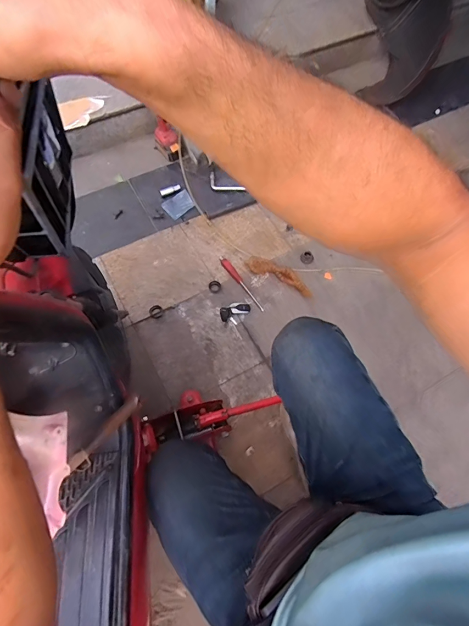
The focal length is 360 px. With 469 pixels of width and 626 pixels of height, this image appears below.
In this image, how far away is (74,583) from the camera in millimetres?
522

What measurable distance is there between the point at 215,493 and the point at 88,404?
0.882ft

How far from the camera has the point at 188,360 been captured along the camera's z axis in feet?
3.51

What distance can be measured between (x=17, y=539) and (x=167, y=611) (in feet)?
2.55

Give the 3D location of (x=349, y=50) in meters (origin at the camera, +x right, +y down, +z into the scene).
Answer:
(0.519, -1.180, 1.623)

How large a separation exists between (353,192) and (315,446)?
45.5 cm

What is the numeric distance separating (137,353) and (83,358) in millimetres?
565

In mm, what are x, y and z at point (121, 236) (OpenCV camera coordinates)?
(-412, -279, 1309)

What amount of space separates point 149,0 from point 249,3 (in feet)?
6.62

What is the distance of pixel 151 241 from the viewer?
126.1 centimetres

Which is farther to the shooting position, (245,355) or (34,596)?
(245,355)

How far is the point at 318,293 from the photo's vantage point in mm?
1152

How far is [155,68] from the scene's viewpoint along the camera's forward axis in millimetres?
158

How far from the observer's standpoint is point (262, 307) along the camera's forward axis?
1.15 meters

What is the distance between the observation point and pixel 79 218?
1.29 m

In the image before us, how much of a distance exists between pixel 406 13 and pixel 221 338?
5.039 feet

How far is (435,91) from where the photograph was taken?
157.8 cm

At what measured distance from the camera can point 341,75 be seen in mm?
1633

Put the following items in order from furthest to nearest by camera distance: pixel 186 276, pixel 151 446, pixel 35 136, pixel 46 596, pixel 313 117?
1. pixel 186 276
2. pixel 151 446
3. pixel 35 136
4. pixel 46 596
5. pixel 313 117

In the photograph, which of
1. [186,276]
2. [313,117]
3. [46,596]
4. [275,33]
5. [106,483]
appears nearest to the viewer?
[313,117]

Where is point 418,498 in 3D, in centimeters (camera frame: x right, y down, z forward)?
(26.7, 26.9, 52.2)

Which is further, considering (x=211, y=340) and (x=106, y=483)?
(x=211, y=340)

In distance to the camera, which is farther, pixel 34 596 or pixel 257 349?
pixel 257 349
